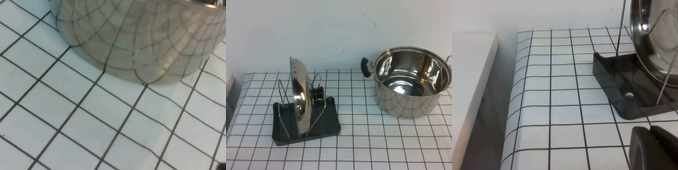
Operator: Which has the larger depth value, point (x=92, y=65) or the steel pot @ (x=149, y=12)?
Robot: Point (x=92, y=65).
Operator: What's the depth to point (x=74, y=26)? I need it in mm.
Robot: Around 449 mm.
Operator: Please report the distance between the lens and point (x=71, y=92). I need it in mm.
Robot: Around 428 mm.
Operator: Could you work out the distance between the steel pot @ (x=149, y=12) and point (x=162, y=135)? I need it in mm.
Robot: Around 131 mm.
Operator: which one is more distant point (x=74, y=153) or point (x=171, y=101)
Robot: Point (x=171, y=101).
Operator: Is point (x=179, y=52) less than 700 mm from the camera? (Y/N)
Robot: Y.
